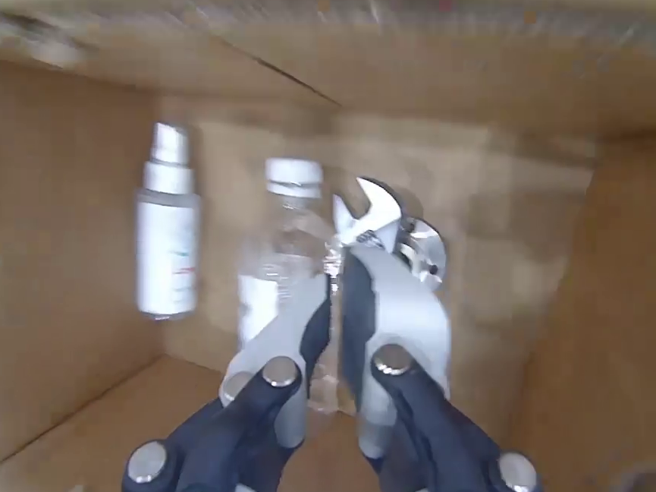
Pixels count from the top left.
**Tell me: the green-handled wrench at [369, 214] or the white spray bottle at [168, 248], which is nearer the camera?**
The green-handled wrench, by the look of it.

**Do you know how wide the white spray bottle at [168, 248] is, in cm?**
About 4 centimeters, judging by the image.

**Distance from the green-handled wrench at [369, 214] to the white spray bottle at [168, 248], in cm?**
About 14 centimeters.

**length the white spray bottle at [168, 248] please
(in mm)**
Around 139 millimeters long.

